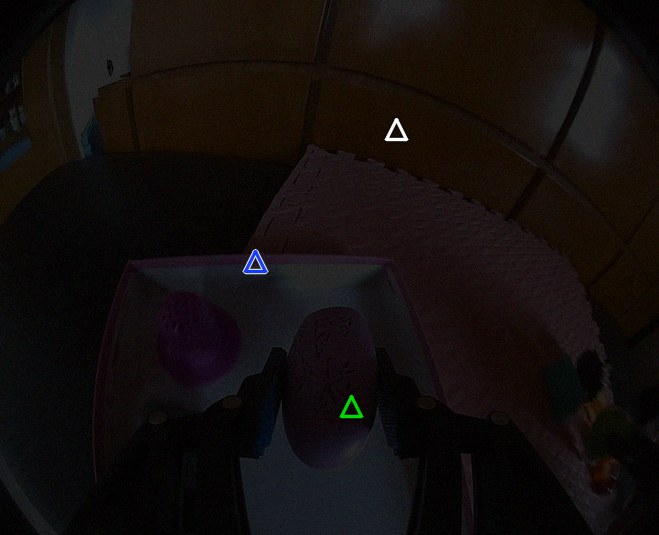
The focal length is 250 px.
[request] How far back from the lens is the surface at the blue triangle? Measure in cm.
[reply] 16 cm
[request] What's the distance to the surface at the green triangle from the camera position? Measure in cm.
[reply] 9 cm
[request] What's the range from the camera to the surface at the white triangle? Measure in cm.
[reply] 31 cm
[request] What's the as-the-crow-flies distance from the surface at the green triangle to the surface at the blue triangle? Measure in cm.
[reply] 11 cm
